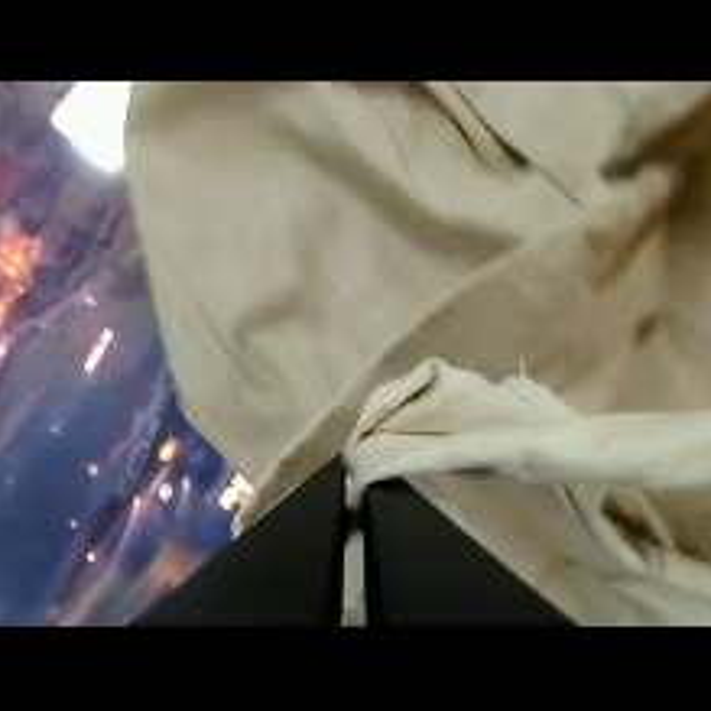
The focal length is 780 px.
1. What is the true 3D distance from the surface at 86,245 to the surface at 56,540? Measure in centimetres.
approx. 15.9 cm
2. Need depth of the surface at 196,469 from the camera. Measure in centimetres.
approx. 41.8 cm
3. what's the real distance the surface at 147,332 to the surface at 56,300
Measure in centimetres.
approx. 5.1 cm
